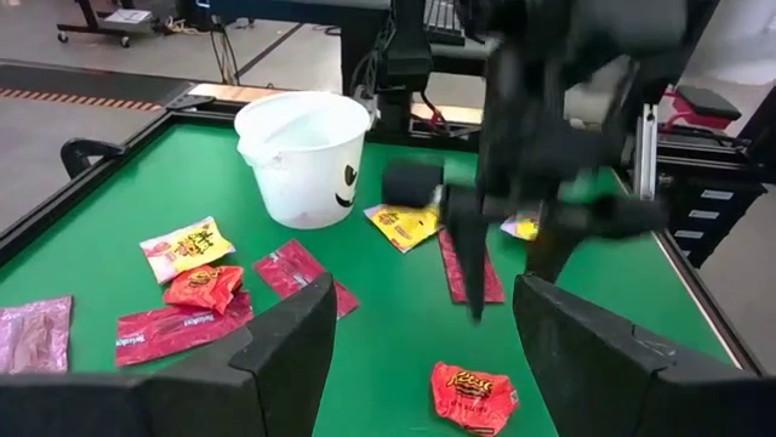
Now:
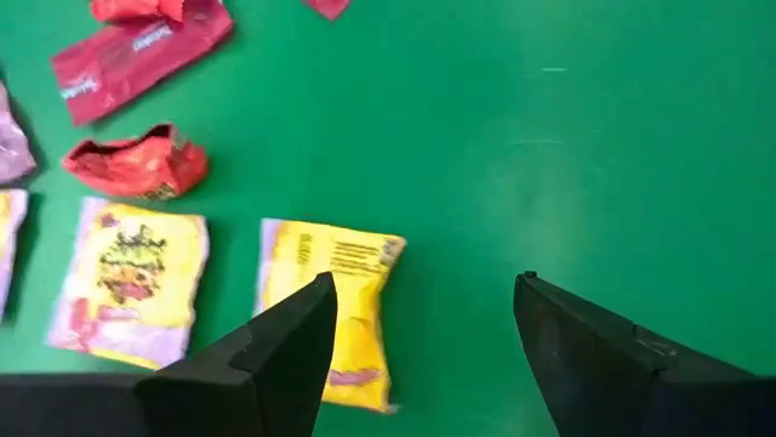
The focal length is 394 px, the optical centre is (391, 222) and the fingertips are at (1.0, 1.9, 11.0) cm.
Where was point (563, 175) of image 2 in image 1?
out of view
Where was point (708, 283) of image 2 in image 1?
out of view
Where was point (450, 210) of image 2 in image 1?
out of view
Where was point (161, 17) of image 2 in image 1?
[211, 309]
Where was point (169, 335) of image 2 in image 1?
out of view
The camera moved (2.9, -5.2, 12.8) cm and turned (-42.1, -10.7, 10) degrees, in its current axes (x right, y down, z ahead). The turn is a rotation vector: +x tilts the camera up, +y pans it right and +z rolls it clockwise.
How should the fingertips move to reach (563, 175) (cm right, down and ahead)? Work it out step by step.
Match in image 1: out of view, so can't triangulate
Depth by eye ≈ 18.1 cm
Right of the camera = (x - centre x) × depth / focal length = (563 - 391) × 18.1 / 394 = 7.9 cm
Down from the camera = (y - centre y) × depth / focal length = (175 - 222) × 18.1 / 394 = -2.2 cm
From the fingertips = (right, down, depth) - fingertips = (7.9, -2.2, 18.1) - (1.0, 1.9, 11.0) = (6.9, -4.1, 7.1) cm
Between the fingers? no
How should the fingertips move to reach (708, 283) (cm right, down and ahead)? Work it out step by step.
Match in image 1: out of view, so can't triangulate
Depth by eye ≈ 16.4 cm
Right of the camera ≈ 13.4 cm
Down from the camera ≈ 2.6 cm
From the fingertips = (right, down, depth) - fingertips = (13.4, 2.6, 16.4) - (1.0, 1.9, 11.0) = (12.4, 0.7, 5.4) cm
Between the fingers? no
